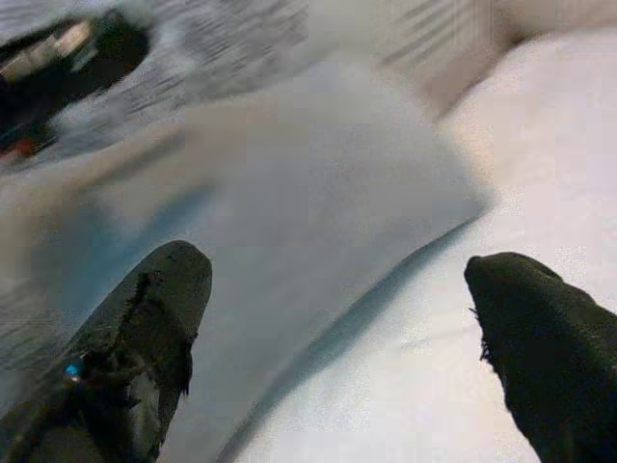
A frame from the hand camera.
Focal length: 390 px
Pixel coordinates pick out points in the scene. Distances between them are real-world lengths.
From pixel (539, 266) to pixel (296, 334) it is 8 inches.
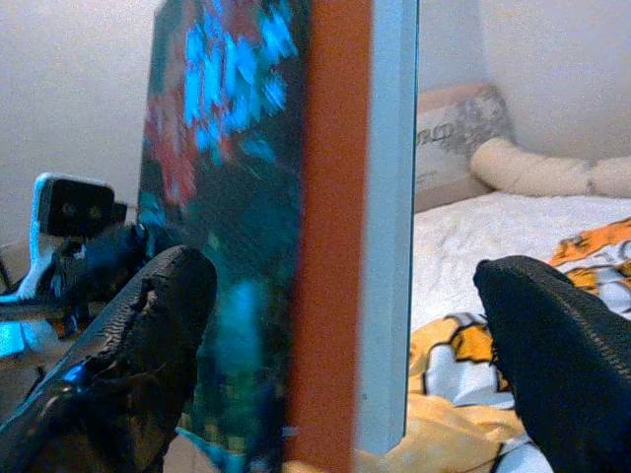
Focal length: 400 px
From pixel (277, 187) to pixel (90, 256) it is 6 inches.
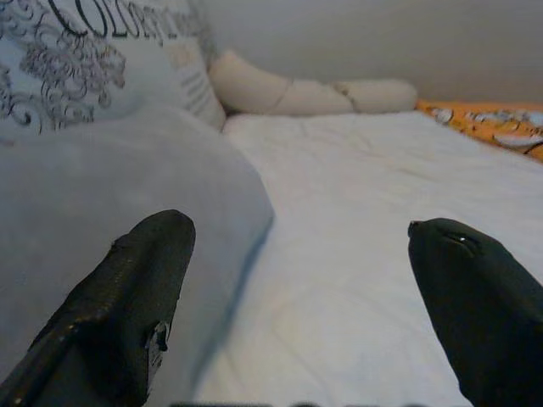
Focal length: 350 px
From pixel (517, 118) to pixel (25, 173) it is 50 inches.
